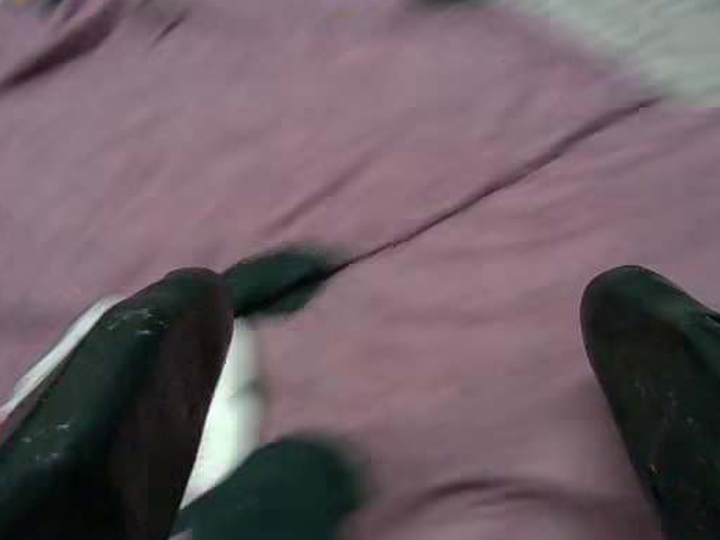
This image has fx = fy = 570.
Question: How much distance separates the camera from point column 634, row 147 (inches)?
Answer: around 7.7 inches

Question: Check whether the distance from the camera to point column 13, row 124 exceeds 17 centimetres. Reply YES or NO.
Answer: YES

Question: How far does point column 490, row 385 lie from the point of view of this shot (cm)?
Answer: around 15.2 centimetres

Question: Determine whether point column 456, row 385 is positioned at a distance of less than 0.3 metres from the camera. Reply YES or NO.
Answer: YES

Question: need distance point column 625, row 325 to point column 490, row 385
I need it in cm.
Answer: around 7.0 centimetres

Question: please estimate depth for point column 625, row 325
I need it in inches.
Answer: around 3.4 inches

